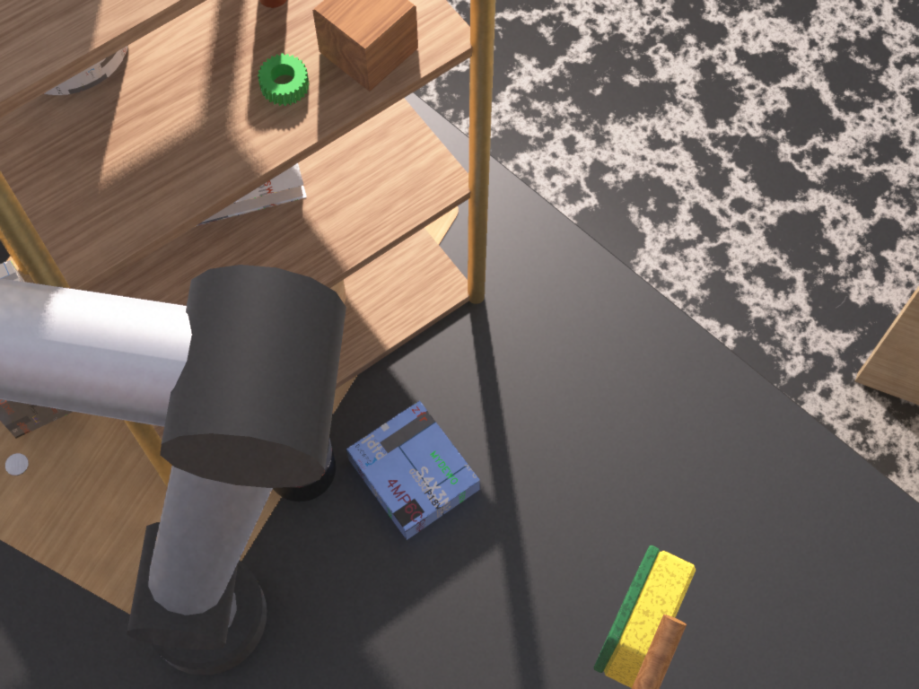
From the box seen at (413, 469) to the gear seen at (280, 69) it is 15.9 in.
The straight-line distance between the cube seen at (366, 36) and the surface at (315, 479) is 13.0 in.
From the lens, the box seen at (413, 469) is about 45.8 in away.
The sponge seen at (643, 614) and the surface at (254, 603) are 18.8 in apart.
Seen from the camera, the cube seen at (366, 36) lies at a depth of 33.4 in.
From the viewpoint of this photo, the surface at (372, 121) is 43.2 in away.
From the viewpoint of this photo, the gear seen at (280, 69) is 34.8 in away.
